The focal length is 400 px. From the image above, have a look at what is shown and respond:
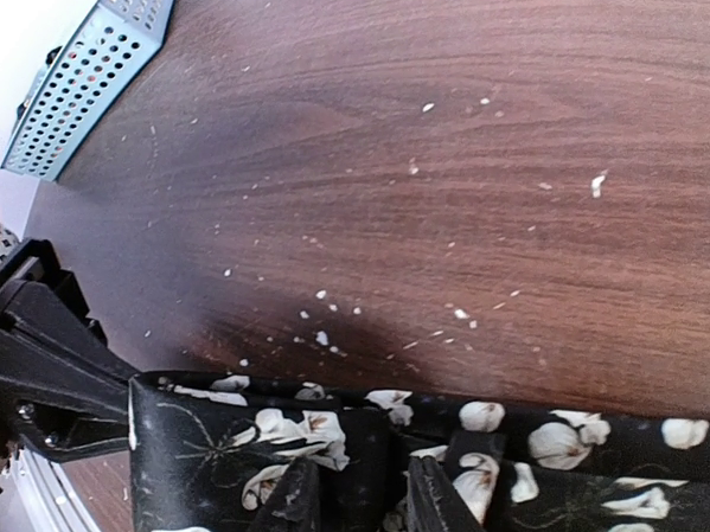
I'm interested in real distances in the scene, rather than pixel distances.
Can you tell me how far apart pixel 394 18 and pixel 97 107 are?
0.347 metres

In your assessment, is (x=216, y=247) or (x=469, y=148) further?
(x=216, y=247)

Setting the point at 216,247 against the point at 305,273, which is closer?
the point at 305,273

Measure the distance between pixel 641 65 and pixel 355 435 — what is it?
0.465ft

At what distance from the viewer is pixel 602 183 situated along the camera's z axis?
0.325 ft

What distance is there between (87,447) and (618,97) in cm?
22.3

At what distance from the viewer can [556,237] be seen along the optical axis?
10.4cm

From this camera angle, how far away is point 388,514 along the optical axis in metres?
0.100

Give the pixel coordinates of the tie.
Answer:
(268, 450)

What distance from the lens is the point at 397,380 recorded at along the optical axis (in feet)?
0.393

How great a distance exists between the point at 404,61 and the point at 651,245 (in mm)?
116

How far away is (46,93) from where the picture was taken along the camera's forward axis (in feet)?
0.975

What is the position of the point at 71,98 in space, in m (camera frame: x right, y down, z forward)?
(-0.291, -0.170, 0.318)

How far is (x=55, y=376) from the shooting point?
0.328 ft

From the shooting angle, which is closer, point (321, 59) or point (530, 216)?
point (530, 216)

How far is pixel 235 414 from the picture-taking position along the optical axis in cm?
8.9

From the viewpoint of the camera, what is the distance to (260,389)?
0.370 feet

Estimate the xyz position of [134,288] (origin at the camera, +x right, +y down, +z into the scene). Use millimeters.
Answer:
(-134, 14, 221)
